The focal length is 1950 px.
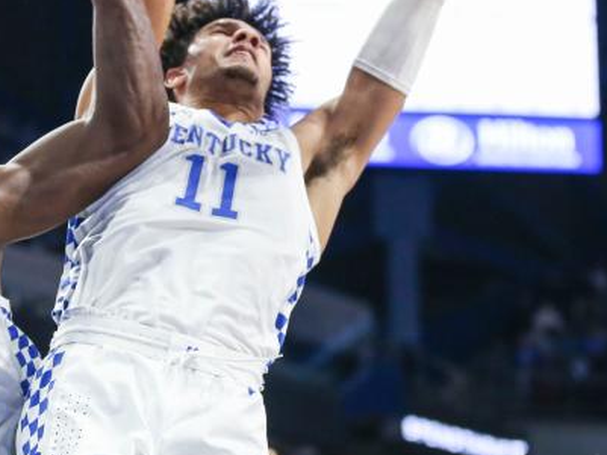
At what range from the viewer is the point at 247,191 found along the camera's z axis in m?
3.90

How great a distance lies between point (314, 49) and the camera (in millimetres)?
19019

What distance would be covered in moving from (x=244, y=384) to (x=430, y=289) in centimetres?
2066

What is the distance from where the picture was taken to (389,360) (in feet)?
64.4

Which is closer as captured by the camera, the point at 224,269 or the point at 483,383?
the point at 224,269

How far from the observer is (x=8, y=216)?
3.53 metres

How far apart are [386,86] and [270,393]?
14564mm

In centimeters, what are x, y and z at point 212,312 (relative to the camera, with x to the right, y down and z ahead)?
(-17, 16, 374)

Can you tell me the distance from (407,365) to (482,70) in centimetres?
305

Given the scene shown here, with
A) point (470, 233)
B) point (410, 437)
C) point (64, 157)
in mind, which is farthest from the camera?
point (470, 233)

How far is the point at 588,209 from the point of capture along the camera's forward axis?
2428 cm

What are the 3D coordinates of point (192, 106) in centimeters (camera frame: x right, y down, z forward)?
(-23, -26, 414)

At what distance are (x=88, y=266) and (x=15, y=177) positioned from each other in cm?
35

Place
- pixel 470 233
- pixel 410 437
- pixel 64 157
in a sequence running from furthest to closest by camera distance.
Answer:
pixel 470 233 → pixel 410 437 → pixel 64 157

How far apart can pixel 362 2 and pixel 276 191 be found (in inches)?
604

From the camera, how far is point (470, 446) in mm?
20138

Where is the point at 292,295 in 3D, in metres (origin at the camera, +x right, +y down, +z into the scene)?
(-0.02, 0.14, 3.98)

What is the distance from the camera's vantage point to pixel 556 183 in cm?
2439

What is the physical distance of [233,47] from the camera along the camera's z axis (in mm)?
4150

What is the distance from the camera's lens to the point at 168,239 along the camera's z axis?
12.4 feet

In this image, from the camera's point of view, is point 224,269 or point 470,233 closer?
point 224,269

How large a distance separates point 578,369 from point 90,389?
60.3ft
